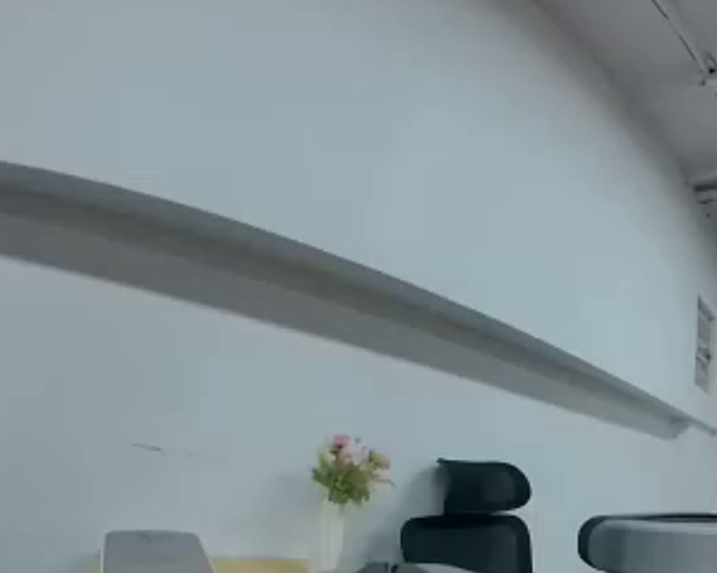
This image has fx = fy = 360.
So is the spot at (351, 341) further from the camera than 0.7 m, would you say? Yes.
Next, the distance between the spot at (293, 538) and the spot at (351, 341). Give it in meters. 0.573 m.
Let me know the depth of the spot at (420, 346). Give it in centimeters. 110.0 cm.
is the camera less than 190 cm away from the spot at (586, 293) Yes.
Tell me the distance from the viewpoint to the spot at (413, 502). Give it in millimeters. 969 mm.
